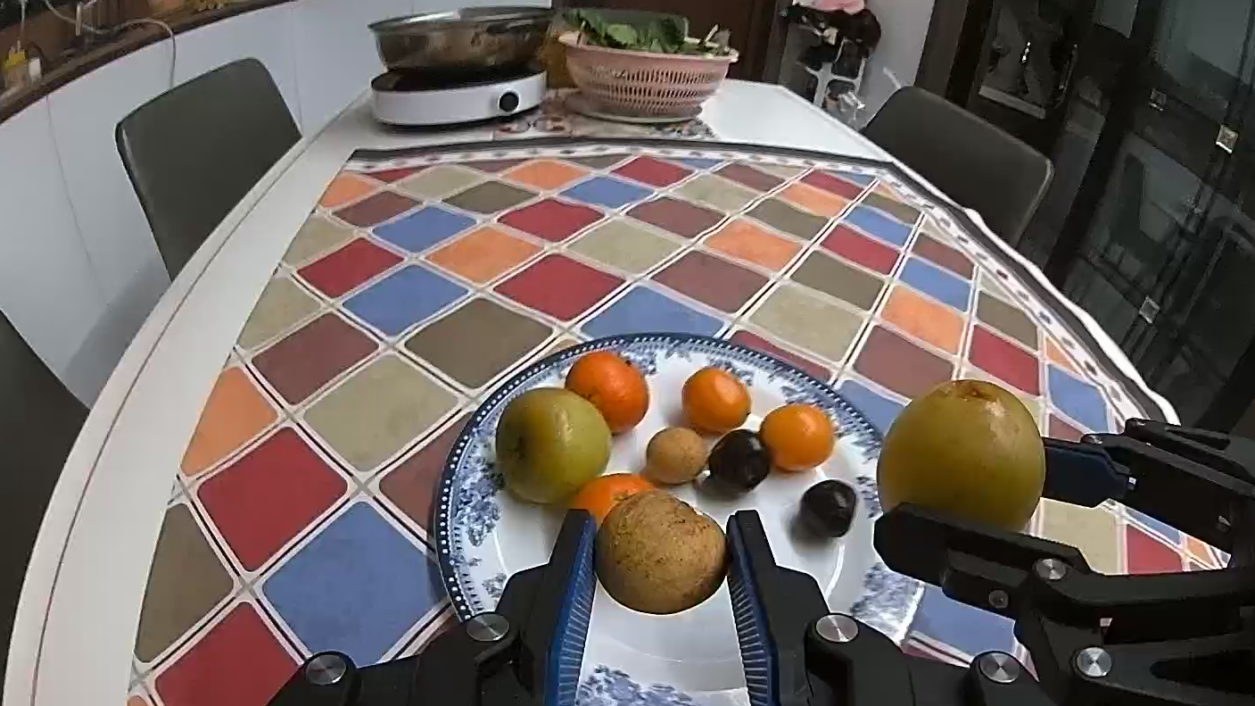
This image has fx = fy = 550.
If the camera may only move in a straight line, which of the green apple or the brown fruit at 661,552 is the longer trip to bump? the green apple
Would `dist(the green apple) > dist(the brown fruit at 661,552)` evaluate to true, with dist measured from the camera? yes
